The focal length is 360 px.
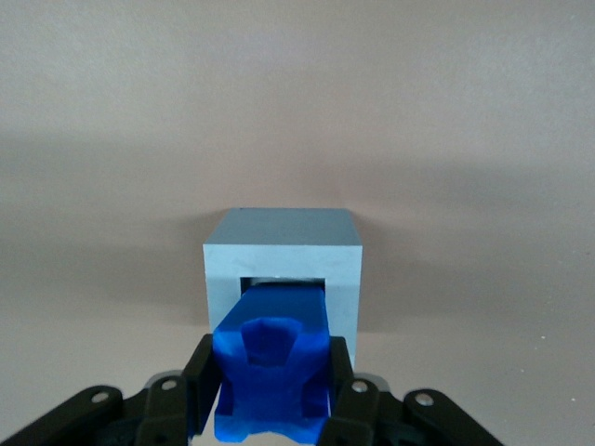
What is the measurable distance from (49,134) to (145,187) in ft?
0.24

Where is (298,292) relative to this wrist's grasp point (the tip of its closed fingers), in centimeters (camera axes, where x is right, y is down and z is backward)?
(0.8, -1.6, -3.9)

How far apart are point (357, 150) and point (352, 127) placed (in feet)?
0.06

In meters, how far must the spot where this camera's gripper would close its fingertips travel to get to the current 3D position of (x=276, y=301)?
0.03

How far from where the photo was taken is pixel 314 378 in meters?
0.14

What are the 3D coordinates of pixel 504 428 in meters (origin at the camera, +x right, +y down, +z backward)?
(0.193, 0.196, -0.337)

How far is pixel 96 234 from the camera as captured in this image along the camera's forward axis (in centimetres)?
27.6

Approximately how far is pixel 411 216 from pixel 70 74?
0.26 metres

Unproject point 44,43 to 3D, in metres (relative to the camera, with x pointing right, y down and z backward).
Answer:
(-0.171, -0.120, -0.236)

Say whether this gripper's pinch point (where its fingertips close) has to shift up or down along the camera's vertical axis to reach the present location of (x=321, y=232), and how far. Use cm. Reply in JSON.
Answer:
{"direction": "up", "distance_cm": 4.8}

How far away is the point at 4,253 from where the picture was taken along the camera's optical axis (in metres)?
0.28

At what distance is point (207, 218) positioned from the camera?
273 mm

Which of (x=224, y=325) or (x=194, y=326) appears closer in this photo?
(x=224, y=325)

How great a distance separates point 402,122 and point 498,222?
11.1cm

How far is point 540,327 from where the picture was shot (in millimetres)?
305

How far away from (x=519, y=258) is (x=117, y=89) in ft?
1.07

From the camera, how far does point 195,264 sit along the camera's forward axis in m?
0.28

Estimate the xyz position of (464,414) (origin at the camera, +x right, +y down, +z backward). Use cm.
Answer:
(4.4, 5.2, -9.6)

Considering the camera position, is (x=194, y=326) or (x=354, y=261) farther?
(x=194, y=326)

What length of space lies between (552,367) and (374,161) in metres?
0.25

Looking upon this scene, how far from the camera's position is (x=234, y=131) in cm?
25.4

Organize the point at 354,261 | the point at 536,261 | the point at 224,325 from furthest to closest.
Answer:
the point at 536,261
the point at 354,261
the point at 224,325

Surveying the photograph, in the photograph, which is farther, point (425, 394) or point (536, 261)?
point (536, 261)

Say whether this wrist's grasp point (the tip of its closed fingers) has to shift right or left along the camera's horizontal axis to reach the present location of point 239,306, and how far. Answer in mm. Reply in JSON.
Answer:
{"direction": "left", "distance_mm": 19}

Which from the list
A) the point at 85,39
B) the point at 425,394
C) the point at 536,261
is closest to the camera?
the point at 425,394

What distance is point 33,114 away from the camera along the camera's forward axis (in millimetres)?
249

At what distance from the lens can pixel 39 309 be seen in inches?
11.62
